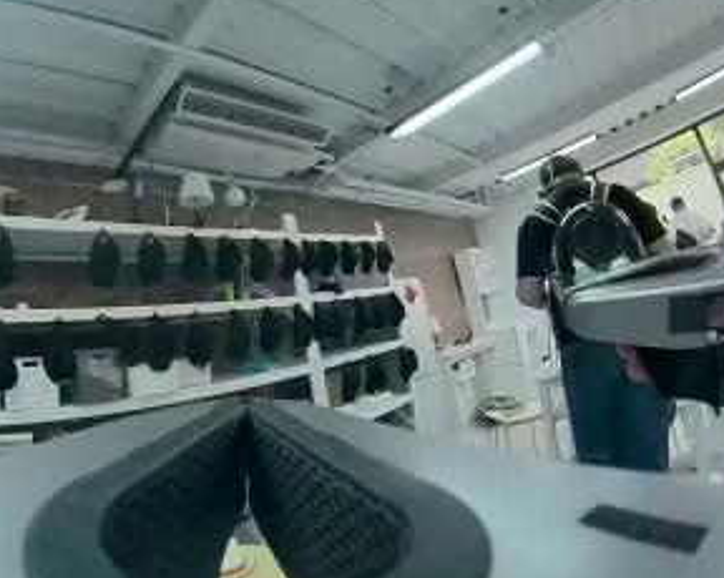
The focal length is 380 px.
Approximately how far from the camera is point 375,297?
2924 mm

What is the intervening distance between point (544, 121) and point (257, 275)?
11.851 ft

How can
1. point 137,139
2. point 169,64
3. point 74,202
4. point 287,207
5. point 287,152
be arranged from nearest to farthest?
point 169,64, point 74,202, point 137,139, point 287,152, point 287,207

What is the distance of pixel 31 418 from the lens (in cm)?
116.6

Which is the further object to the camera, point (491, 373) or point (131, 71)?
point (491, 373)

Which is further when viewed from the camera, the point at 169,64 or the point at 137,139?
the point at 137,139

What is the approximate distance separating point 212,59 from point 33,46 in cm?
104.0

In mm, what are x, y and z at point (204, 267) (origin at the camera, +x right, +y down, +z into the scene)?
(-807, -94, 1872)

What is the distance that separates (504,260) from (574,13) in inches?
162.30

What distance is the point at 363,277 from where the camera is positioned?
3023 mm

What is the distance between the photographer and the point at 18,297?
5.239 feet

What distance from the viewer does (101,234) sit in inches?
58.36

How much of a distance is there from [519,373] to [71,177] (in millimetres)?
5022

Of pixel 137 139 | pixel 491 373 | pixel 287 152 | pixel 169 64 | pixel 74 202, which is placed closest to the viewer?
pixel 169 64

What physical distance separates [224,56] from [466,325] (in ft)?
14.454

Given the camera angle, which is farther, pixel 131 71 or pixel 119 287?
pixel 119 287

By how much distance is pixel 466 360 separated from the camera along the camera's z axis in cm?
393.6

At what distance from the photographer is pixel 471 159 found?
14.074 feet

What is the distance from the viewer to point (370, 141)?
3181mm

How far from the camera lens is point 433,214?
17.582 feet

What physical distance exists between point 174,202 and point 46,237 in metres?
1.160

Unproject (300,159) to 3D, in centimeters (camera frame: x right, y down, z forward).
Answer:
(-46.3, -103.3, 291.8)

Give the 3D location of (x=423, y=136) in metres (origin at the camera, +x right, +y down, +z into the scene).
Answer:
(0.681, -1.514, 3.788)
